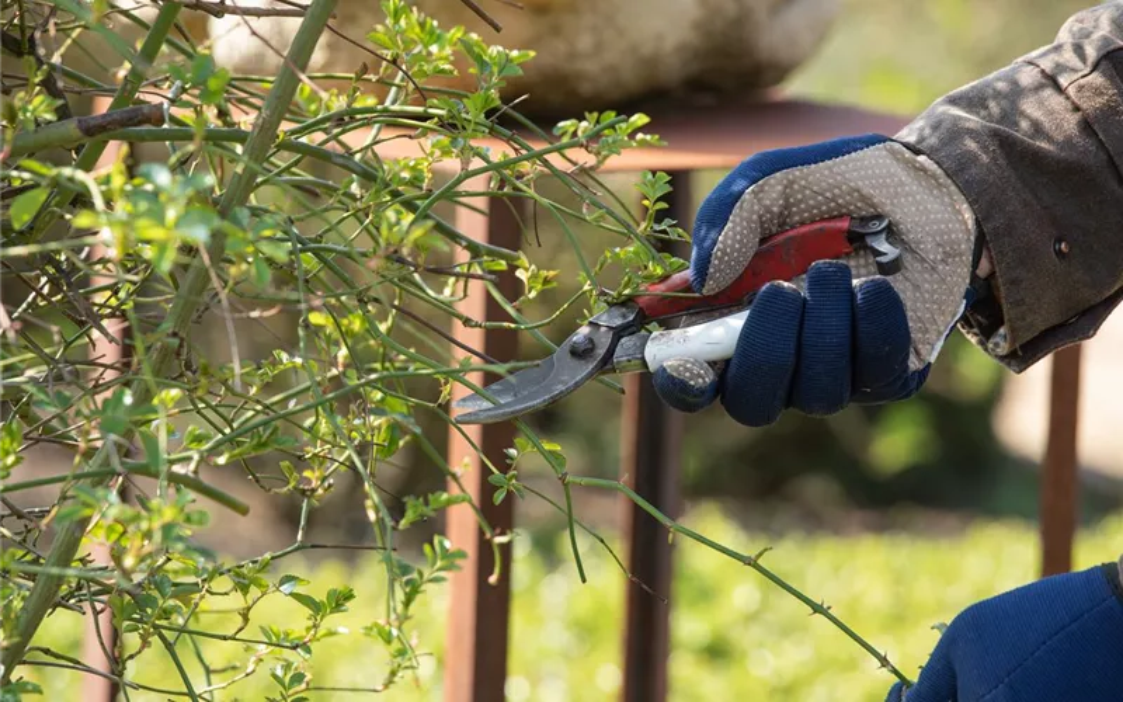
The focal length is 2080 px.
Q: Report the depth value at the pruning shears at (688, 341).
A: 88.5 centimeters
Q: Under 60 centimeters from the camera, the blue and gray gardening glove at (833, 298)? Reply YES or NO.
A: NO
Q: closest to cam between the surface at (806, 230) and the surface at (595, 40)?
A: the surface at (806, 230)
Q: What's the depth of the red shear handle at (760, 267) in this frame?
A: 92.3 centimeters
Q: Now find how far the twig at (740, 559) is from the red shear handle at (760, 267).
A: 16.3 centimeters
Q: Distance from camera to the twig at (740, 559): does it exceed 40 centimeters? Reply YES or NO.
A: YES
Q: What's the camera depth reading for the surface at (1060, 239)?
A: 99.6 centimeters
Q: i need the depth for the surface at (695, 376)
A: 87.4 centimeters
